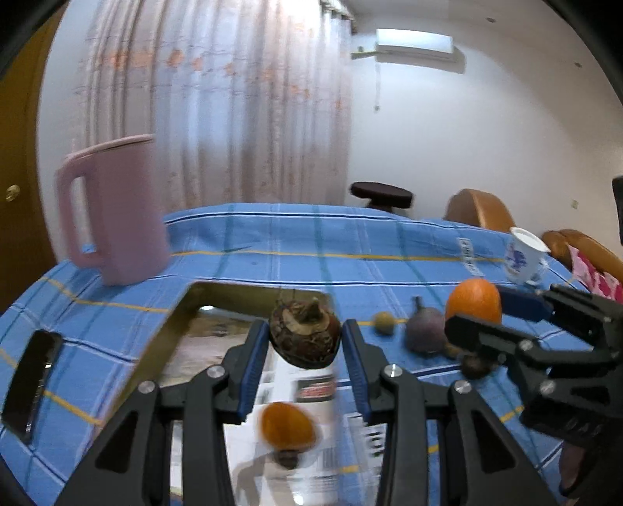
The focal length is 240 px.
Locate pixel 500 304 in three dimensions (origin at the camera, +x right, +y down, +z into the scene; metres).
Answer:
(0.123, 0.024, 0.110)

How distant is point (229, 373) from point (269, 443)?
3.53 inches

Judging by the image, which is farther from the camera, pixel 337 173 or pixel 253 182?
pixel 337 173

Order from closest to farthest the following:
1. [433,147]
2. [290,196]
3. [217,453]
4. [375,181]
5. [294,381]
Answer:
1. [217,453]
2. [294,381]
3. [290,196]
4. [433,147]
5. [375,181]

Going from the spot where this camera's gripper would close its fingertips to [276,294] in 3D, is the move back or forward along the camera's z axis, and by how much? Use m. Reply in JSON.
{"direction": "forward", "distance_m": 0.107}

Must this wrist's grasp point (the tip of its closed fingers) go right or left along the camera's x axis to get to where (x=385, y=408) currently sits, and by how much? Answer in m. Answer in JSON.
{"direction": "right", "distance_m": 0.026}

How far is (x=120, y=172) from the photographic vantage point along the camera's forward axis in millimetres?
229

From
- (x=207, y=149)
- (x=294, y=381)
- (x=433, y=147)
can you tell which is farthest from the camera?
(x=433, y=147)

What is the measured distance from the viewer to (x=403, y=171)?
2.25 m

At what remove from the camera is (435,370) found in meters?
0.20

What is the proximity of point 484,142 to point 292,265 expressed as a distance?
2.62m

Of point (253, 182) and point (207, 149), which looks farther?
point (253, 182)

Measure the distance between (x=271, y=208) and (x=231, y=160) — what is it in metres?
0.93

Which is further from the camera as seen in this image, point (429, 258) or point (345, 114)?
point (345, 114)

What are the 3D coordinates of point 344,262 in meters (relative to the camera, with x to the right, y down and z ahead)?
(0.064, -0.006, 0.379)

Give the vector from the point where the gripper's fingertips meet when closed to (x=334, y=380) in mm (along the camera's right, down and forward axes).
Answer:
(26, 65, 61)

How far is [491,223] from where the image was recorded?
105.0 centimetres

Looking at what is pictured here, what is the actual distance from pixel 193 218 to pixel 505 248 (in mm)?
696

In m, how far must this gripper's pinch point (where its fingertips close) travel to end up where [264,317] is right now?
0.13

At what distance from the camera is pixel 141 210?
0.906 feet

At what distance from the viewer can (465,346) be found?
0.324ft

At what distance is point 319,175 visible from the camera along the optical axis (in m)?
2.04

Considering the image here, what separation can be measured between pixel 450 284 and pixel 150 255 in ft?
1.57

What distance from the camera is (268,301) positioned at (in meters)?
0.24

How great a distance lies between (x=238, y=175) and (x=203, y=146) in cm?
28.7

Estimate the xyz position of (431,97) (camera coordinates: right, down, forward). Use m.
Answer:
(1.301, -1.744, 1.728)

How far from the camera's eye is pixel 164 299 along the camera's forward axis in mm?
266
